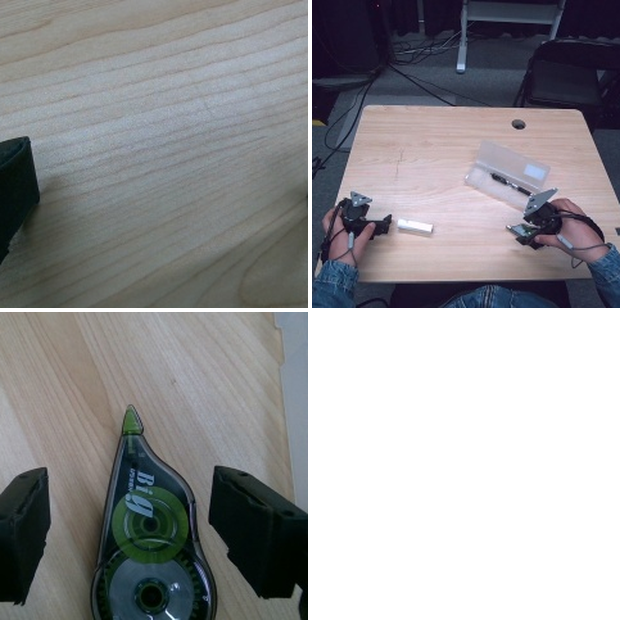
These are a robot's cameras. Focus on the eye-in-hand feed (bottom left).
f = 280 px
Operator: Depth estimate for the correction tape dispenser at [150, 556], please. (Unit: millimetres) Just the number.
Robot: 110
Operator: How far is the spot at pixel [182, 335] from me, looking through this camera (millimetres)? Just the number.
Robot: 146
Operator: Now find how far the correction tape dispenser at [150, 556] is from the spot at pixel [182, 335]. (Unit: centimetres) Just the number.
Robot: 10.9
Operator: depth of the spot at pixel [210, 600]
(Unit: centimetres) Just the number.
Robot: 11.1
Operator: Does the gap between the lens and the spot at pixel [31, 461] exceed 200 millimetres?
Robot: no
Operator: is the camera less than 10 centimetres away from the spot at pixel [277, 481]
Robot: no
